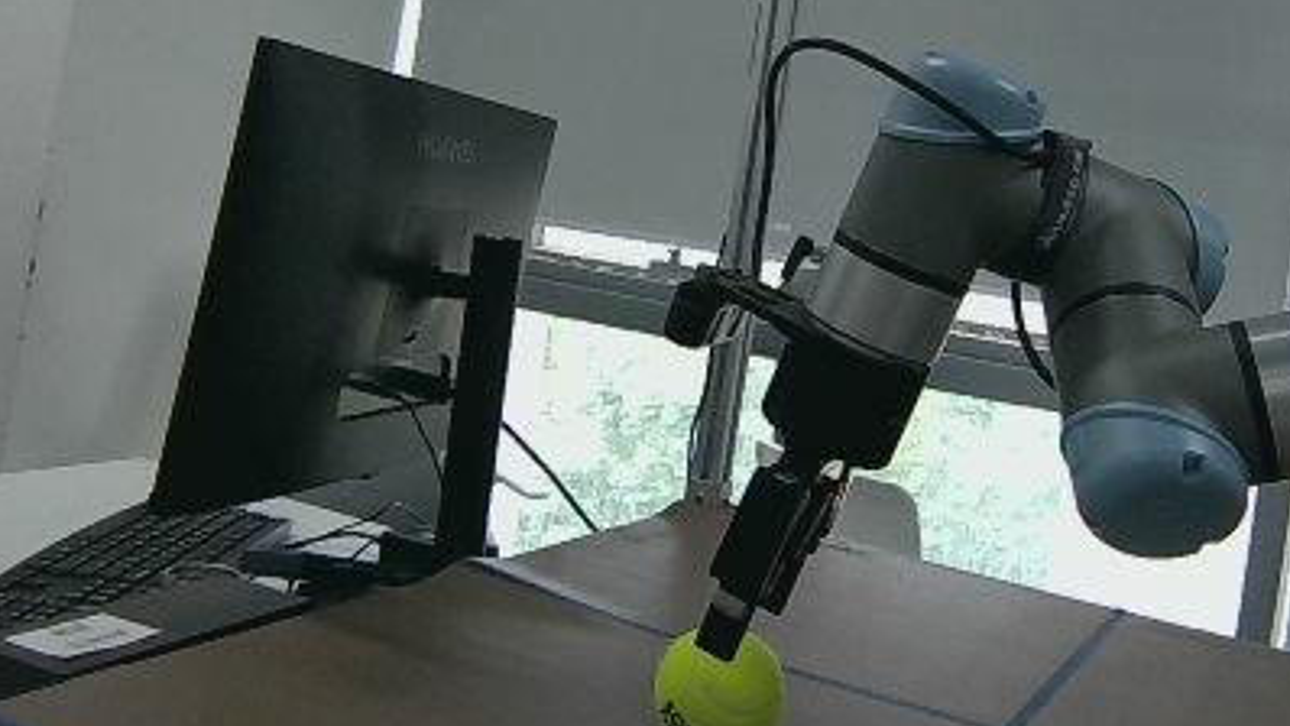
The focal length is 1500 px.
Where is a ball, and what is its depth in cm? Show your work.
Location: (717, 708)
Opposite edges: (653, 698), (782, 698)
Size in the image = 782 - 653 = 129 px
Actual size ≈ 6.6 cm
Depth = focal length · actual size / size in the image = 1500 · 6.6 / 129 = 76.7 cm
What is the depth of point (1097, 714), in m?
0.956
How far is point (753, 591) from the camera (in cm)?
74.0
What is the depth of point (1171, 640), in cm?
116.9
